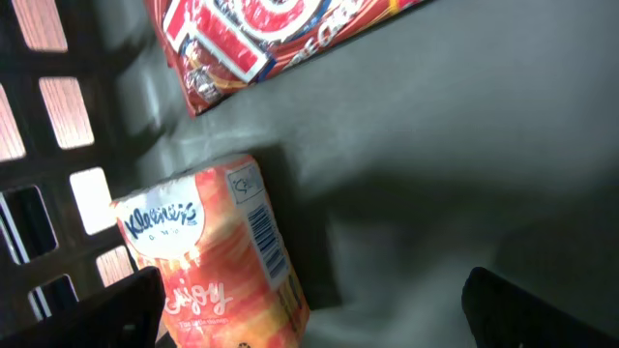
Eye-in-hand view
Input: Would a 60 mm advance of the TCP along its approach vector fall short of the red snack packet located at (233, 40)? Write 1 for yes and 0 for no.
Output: 0
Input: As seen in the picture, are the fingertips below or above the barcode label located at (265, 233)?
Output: below
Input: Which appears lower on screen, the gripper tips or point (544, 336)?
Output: point (544, 336)
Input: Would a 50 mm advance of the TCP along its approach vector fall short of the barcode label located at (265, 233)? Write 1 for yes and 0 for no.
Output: 0
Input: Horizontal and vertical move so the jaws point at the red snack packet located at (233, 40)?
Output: 24 mm to the left, 67 mm up
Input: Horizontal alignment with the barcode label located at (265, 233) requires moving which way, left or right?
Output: left
